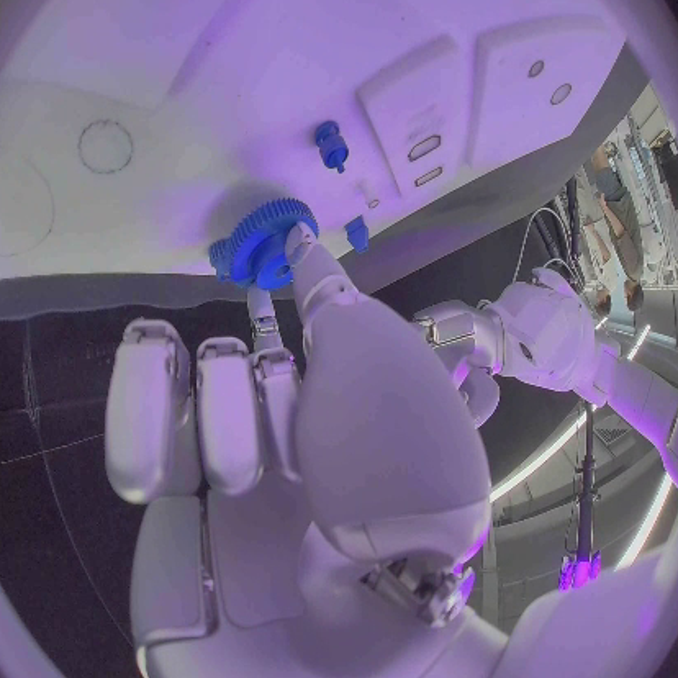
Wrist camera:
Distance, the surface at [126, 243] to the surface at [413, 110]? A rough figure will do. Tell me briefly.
A string stretched from the surface at [126, 243] to the surface at [413, 110] would measure 176mm.
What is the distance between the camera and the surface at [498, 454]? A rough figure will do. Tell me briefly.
From where the picture was taken, the surface at [498, 454] is about 940mm away.
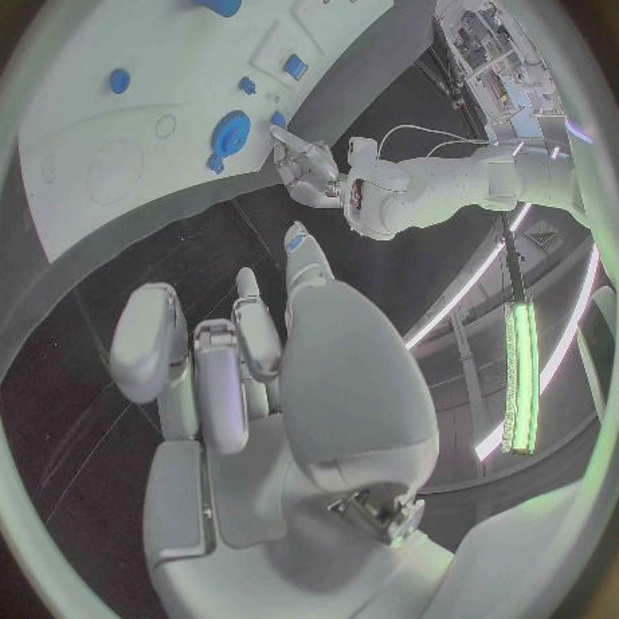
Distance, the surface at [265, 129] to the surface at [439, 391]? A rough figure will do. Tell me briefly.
A string stretched from the surface at [265, 129] to the surface at [439, 391] would measure 3190mm.
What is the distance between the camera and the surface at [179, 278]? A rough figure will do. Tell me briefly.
From where the picture was taken, the surface at [179, 278] is about 663mm away.
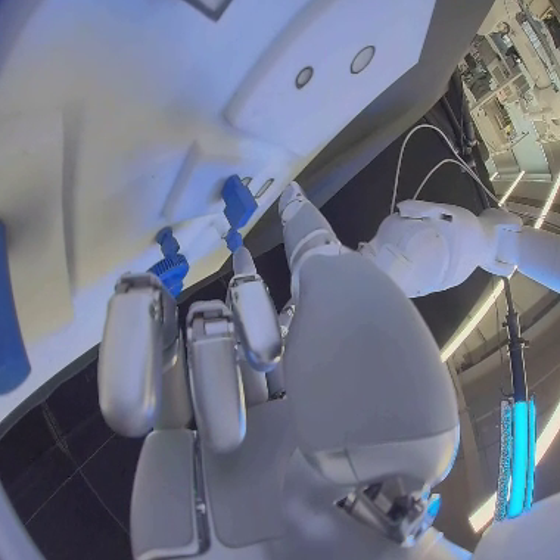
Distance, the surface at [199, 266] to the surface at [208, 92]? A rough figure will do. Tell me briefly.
A string stretched from the surface at [199, 266] to the surface at [208, 92] would measure 225mm.
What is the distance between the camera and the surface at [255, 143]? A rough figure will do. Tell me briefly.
From where the picture was taken, the surface at [255, 143] is about 127mm away.
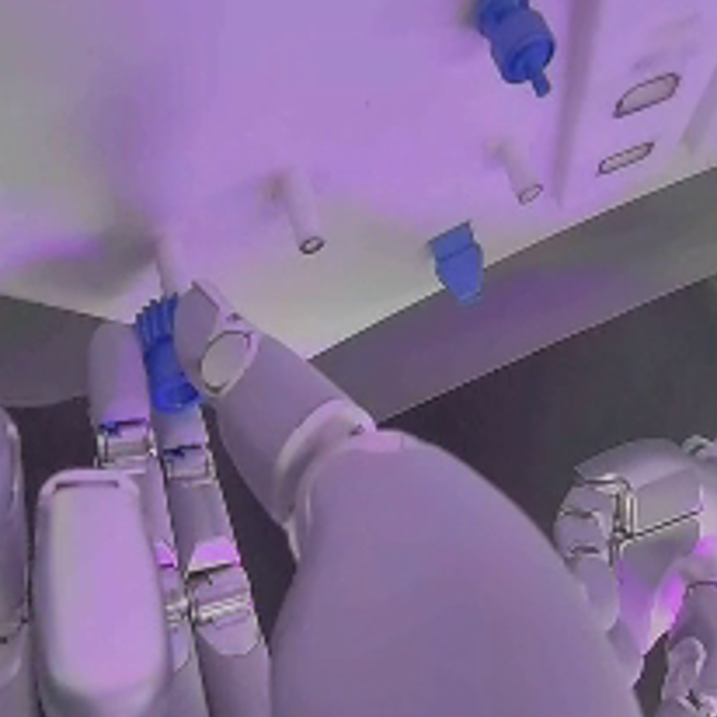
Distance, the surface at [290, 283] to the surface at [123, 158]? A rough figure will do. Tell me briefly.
A string stretched from the surface at [290, 283] to the surface at [123, 158] would measure 103mm.
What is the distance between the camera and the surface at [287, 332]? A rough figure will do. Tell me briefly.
From where the picture was taken, the surface at [287, 332] is about 246mm away.
